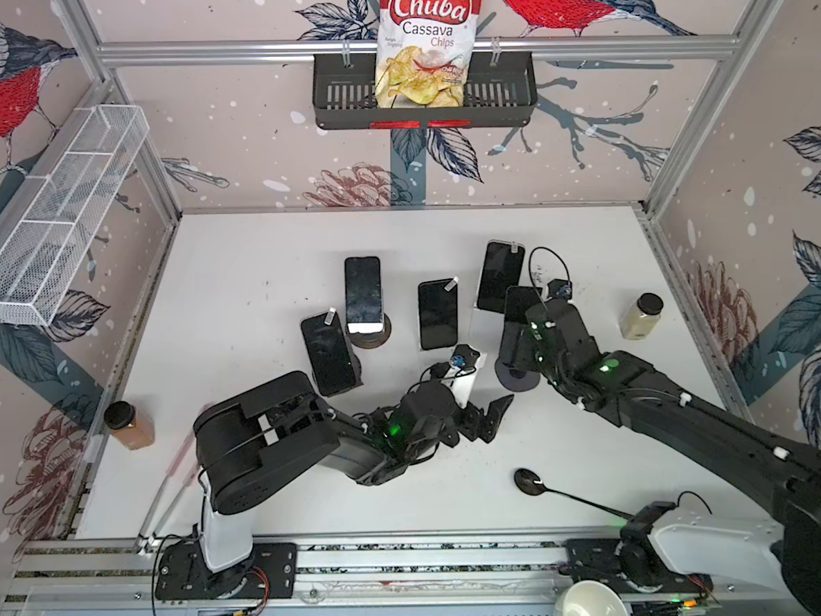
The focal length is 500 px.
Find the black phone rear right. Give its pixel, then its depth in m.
(496, 282), 0.976 m
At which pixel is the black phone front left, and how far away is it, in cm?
(330, 358), 90.1 cm
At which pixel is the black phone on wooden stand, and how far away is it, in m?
(363, 275), 0.961 m
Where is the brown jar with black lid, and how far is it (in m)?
(120, 416), 0.803 m
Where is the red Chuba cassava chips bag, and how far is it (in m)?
(427, 12), 0.844 m
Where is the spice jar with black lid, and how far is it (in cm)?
(642, 316), 93.7 cm
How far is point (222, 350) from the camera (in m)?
1.01
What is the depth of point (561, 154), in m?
1.17
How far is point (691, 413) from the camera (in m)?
0.53
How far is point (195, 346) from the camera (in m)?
1.01
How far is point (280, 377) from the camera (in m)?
0.53
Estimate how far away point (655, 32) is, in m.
0.95
